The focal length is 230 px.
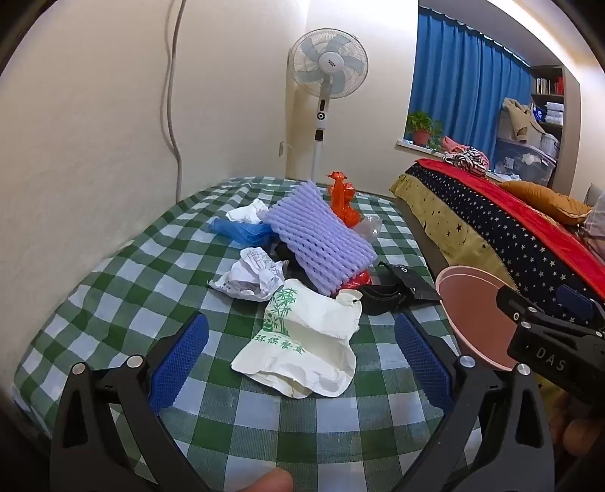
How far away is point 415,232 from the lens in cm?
89.7

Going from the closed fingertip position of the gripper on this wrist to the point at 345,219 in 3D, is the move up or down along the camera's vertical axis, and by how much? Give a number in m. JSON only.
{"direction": "up", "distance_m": 0.071}

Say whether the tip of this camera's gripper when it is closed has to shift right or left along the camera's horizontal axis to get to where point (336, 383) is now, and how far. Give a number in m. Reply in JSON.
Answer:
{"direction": "right", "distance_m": 0.028}

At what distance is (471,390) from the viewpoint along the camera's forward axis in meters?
0.05

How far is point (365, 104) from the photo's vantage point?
1309 mm

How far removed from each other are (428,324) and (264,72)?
3.080 feet

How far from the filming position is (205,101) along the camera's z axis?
0.41 metres

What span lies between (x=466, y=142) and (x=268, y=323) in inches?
101.69

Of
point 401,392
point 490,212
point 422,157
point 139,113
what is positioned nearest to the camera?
point 401,392

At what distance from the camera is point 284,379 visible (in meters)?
0.16

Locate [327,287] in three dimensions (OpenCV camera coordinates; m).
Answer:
(0.027, 0.043, 0.245)

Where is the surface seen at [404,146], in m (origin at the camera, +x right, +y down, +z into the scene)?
(0.721, -0.713, 1.429)

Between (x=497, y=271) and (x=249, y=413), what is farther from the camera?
(x=497, y=271)

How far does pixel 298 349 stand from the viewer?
0.19 metres

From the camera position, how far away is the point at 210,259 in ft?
0.96

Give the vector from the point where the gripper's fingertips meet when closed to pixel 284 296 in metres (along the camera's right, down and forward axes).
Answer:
(-0.018, 0.013, 0.095)

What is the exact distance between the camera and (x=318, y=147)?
4.283ft

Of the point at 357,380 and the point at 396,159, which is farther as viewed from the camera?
the point at 396,159

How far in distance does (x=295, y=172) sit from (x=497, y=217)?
1387mm

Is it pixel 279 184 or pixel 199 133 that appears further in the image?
pixel 279 184

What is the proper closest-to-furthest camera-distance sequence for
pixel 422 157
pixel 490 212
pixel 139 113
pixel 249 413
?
pixel 249 413
pixel 139 113
pixel 490 212
pixel 422 157

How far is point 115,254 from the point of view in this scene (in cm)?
24.0

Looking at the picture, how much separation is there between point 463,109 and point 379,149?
1298 mm

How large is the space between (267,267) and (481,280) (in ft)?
1.36

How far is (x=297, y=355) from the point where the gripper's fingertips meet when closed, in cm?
7.7

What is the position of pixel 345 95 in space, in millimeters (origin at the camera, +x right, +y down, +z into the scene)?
(243, -862, 1103)

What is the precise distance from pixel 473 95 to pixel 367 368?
8.852 feet
